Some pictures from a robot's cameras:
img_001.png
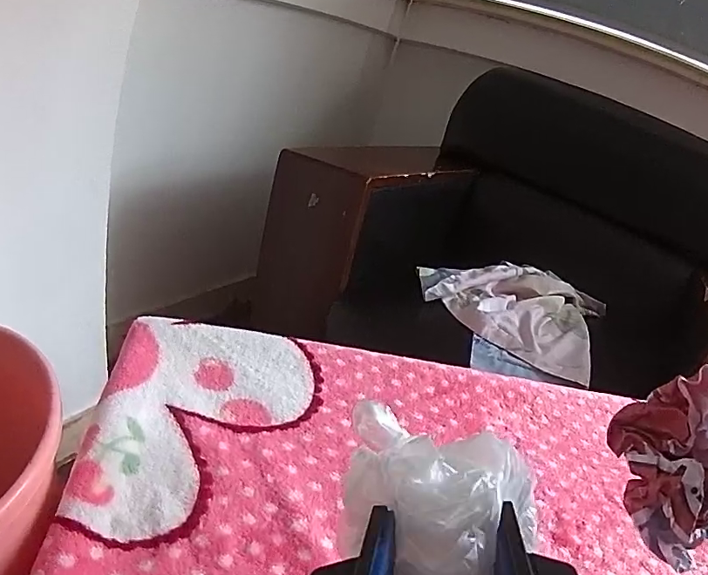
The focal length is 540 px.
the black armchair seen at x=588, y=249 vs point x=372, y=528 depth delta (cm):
100.7
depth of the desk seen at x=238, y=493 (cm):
28.9
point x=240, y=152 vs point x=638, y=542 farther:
point x=240, y=152
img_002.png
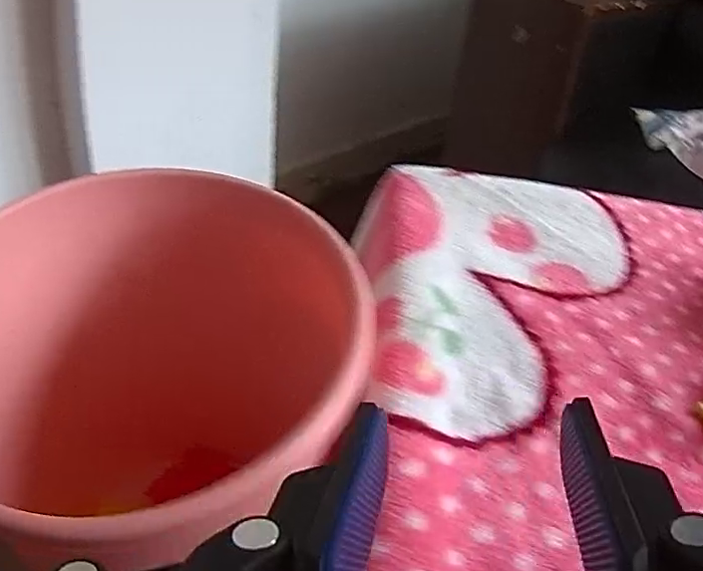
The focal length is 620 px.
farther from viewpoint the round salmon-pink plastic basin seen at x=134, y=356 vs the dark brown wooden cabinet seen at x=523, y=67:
dark brown wooden cabinet
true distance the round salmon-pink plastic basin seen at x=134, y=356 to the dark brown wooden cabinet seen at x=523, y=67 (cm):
67.4
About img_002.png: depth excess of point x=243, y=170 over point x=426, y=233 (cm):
50.7
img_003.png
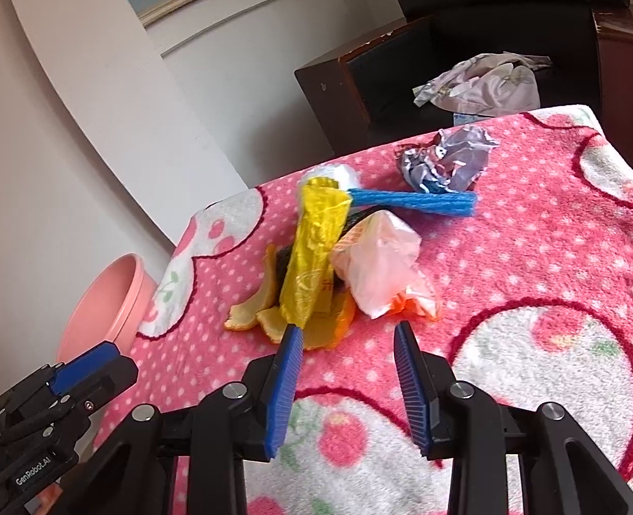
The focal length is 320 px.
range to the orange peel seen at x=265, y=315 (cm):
22.4
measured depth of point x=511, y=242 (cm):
18.5
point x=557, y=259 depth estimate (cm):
15.8
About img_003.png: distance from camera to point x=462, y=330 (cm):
16.7
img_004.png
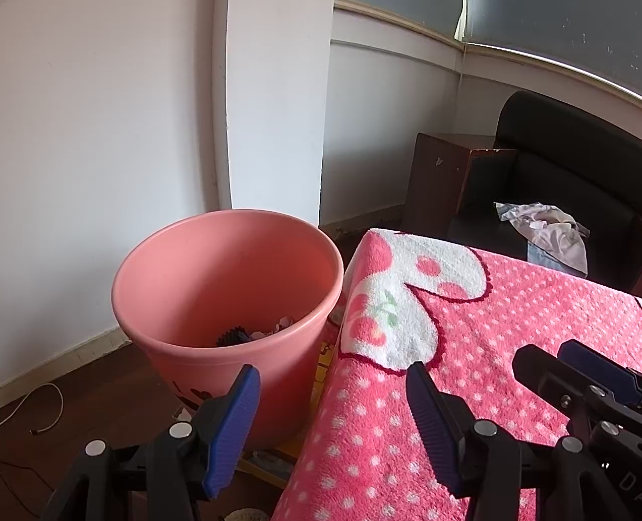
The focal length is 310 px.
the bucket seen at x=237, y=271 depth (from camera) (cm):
42.3
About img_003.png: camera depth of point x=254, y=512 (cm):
13.9
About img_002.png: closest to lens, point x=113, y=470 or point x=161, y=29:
point x=113, y=470
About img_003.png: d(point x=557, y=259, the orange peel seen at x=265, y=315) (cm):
20.5
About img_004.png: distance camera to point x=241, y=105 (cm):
64.0
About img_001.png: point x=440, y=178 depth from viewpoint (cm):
106.2
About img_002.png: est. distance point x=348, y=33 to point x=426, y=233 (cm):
95.1
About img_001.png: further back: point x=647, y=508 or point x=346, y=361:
point x=346, y=361
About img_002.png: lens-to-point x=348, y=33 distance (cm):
117.4
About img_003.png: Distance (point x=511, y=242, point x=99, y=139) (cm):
87.0
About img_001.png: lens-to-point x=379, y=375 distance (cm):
41.8
